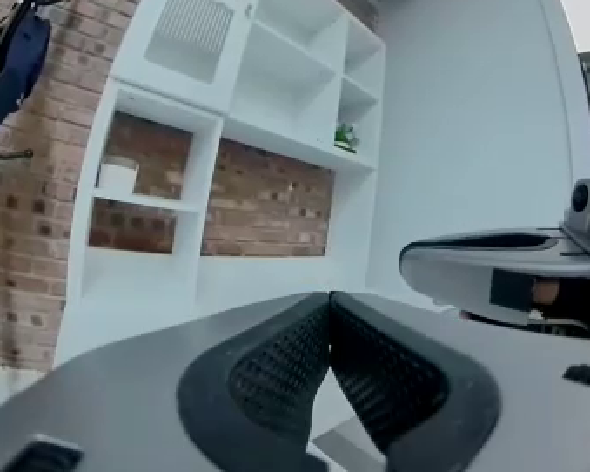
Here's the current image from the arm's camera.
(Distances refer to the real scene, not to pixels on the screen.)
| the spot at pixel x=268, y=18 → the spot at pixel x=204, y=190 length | 84.6 centimeters. |
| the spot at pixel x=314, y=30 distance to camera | 98.4 centimeters. |
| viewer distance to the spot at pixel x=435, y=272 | 14.6 centimeters. |
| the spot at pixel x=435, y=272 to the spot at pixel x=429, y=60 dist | 156.8 centimeters. |
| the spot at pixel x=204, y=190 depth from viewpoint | 66.7 centimeters. |
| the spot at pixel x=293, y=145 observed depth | 88.0 centimeters. |
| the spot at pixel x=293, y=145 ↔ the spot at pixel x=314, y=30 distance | 64.7 centimeters. |
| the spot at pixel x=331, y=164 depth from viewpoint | 112.6 centimeters. |
